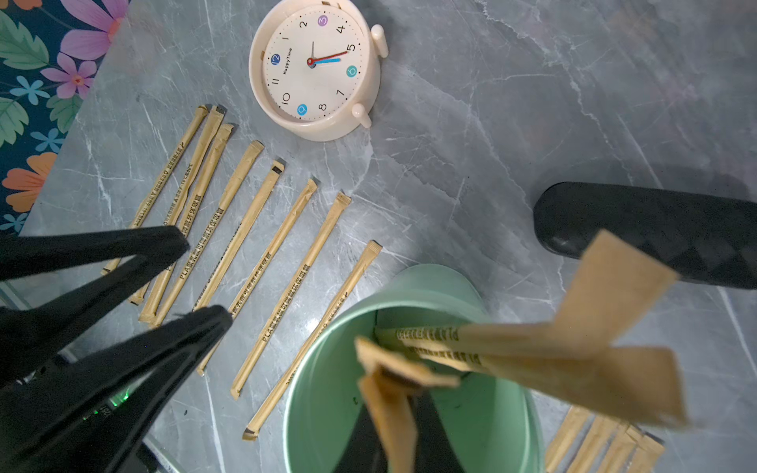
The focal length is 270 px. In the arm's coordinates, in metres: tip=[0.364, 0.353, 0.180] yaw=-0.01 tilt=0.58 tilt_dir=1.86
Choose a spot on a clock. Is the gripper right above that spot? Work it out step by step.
Clock: pixel (316, 50)
Spot straight below the gripper: (392, 381)
Offset right in the image ≈ -0.099 m
Offset up in the image ≈ 0.224 m
Image right, in the arm's axes = (cos(yaw), sin(yaw)) = (cos(-0.01), sin(-0.01)) = (1.000, -0.010)
Image up, in the arm's axes = (-sin(yaw), cos(yaw)) = (0.010, 1.000)
Move = offset right × image right + offset up × image up = -0.099 × (1.000, -0.010) + 0.224 × (0.010, 1.000) = (-0.097, 0.225) m
Target = tip + move = (0.364, 0.353) + (-0.097, 0.225) = (0.267, 0.578) m
Length of the move = √((-0.097)² + 0.225²) = 0.245 m
Lined up (within 0.02 m)? 0.245 ≥ 0.02, so no
